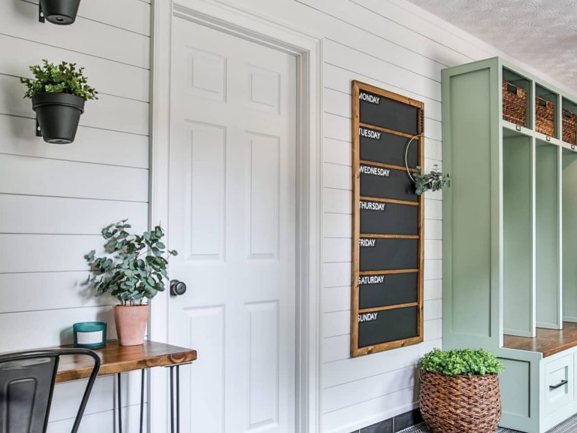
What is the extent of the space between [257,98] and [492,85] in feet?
5.27

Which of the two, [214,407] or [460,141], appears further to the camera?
[460,141]

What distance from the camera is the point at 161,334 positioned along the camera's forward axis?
2414 mm

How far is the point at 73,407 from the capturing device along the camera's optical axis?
2.18 metres

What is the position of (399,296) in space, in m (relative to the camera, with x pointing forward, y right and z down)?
(3.51, 0.67, 0.48)

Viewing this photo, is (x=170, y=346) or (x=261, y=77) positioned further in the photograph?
(x=261, y=77)

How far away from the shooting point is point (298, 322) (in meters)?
3.04

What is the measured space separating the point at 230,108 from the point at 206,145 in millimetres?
231

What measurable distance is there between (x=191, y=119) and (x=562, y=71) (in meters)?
3.82

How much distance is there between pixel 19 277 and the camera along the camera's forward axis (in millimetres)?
2065

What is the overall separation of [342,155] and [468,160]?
1.01 metres

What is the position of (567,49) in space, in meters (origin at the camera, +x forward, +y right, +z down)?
(4.47, 2.14, -1.28)

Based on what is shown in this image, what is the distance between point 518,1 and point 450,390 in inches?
93.5

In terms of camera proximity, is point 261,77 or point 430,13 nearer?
point 261,77

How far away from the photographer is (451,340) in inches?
150

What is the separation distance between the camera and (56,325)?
2147 mm

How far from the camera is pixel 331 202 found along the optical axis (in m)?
3.15

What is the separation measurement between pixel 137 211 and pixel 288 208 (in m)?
0.90

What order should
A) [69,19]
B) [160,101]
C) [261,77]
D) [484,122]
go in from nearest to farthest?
[69,19]
[160,101]
[261,77]
[484,122]

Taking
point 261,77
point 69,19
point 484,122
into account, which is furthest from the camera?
point 484,122

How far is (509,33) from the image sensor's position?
4177 millimetres

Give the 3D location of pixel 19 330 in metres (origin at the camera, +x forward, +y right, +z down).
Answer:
(2.06, -0.90, 0.39)

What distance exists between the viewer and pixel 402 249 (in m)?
3.55
